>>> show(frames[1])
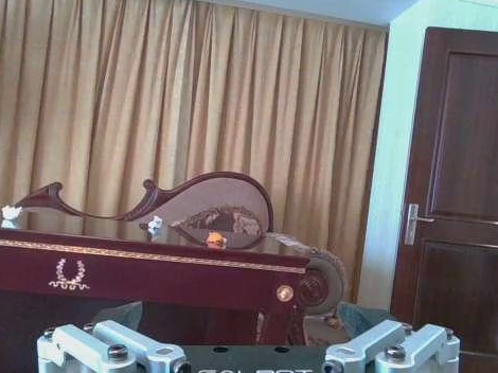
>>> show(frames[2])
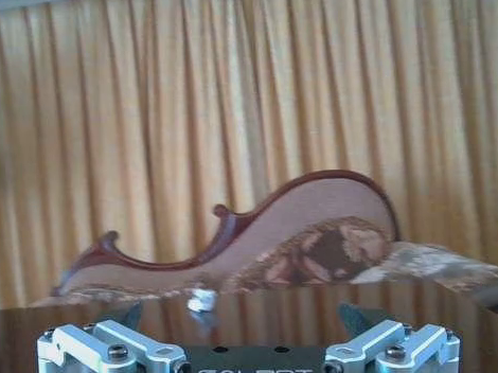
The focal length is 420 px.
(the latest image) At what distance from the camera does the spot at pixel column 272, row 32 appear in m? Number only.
2.54
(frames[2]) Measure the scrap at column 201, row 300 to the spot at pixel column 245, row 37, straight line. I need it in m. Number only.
2.17
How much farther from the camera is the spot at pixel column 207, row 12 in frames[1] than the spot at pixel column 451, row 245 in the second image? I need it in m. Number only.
0.73
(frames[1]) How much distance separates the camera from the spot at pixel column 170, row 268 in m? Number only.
1.01
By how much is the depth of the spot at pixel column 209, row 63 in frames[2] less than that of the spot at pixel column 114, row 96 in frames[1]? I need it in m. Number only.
0.52
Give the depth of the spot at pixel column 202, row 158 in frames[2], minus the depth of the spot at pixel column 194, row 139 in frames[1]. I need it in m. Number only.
-0.65
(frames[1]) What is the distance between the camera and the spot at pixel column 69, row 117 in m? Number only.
2.99
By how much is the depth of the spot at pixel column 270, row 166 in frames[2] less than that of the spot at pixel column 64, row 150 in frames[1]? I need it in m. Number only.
0.45
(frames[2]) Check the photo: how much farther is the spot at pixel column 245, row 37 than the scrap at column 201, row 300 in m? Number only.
1.88
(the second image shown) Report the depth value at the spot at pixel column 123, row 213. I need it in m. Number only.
2.55
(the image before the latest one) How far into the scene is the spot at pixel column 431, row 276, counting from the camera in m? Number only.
2.47
